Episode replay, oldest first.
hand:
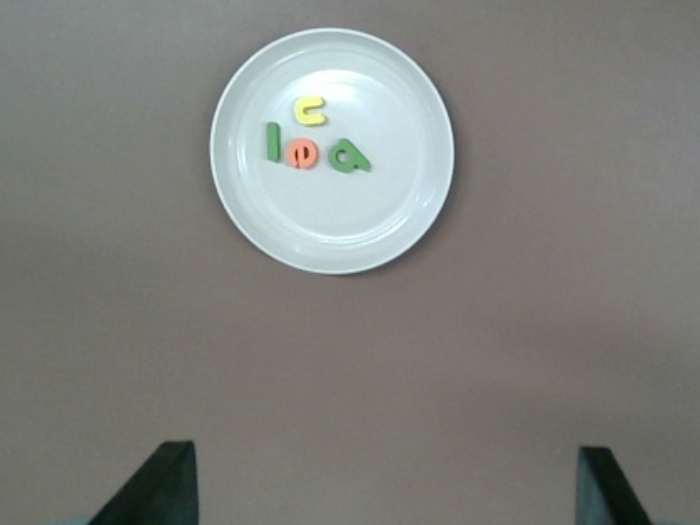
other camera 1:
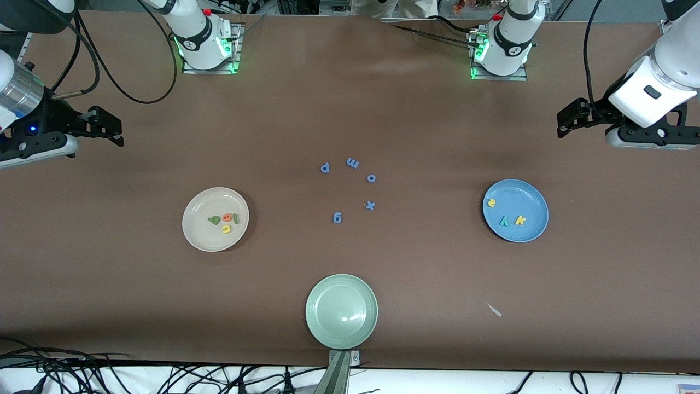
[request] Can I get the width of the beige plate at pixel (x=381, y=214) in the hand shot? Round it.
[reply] 20 cm.
